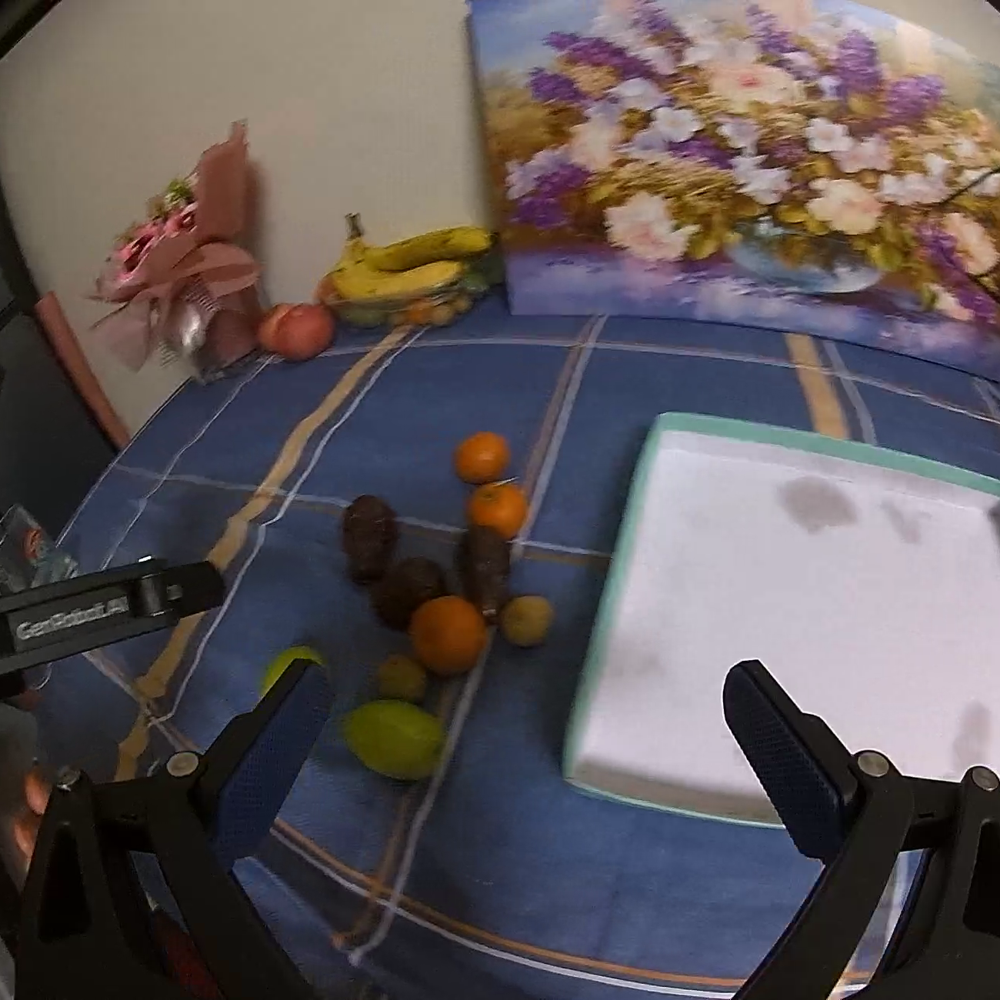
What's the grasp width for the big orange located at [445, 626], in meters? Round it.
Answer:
My estimate is 0.04 meters.
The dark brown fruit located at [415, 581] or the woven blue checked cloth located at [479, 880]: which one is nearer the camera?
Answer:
The woven blue checked cloth.
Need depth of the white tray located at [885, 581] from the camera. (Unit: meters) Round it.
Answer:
Maybe 0.21 meters.
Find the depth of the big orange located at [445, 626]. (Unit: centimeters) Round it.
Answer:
22 centimeters.
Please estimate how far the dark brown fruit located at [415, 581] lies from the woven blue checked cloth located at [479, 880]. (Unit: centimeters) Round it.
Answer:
Around 15 centimeters.
